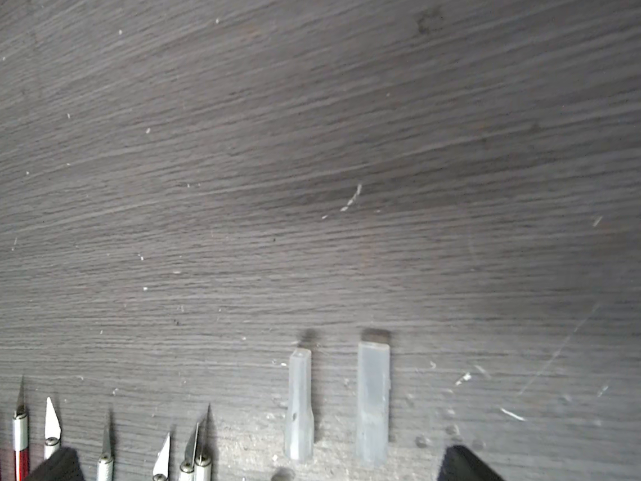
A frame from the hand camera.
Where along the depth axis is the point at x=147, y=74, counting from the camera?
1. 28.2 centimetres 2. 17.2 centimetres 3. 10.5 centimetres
2
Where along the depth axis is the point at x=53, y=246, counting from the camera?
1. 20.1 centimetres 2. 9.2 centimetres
1
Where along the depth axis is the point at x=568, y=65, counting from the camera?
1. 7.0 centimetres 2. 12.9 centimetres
2
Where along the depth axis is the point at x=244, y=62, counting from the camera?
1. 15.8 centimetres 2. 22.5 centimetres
1
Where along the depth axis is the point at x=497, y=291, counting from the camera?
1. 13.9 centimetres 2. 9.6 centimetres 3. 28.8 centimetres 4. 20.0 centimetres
1
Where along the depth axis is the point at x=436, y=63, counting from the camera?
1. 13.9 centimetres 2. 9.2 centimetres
1
